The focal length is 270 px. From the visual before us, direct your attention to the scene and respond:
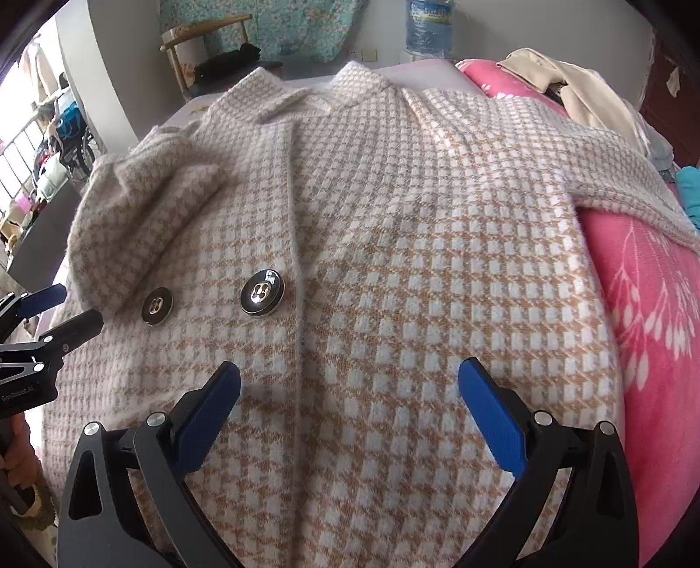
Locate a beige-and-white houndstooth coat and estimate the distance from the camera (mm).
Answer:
[437, 227], 162 mm

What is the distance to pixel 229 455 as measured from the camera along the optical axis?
0.10 meters

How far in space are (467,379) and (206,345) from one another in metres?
0.13

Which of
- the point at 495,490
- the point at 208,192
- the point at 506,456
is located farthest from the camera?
the point at 208,192

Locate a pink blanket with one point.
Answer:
(647, 306)

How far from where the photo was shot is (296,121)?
0.25 metres

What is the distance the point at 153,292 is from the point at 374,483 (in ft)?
0.57

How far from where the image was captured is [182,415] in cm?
6.7

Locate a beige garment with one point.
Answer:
(568, 88)

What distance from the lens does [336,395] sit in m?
0.12

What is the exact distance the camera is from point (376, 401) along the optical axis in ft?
0.38

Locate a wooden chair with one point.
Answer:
(208, 28)

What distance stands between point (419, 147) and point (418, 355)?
0.19 metres

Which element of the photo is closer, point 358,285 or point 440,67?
point 358,285

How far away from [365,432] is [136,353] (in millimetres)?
147

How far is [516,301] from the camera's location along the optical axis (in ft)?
0.41

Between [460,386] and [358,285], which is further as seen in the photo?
[358,285]

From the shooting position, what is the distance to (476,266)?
14.2 centimetres

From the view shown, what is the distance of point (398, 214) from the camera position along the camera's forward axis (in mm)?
171

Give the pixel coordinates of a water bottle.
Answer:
(429,26)

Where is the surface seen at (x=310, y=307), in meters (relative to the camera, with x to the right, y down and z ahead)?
(-0.019, 0.010, 0.141)

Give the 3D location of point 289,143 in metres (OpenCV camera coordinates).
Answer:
(-0.054, -0.139, 0.226)
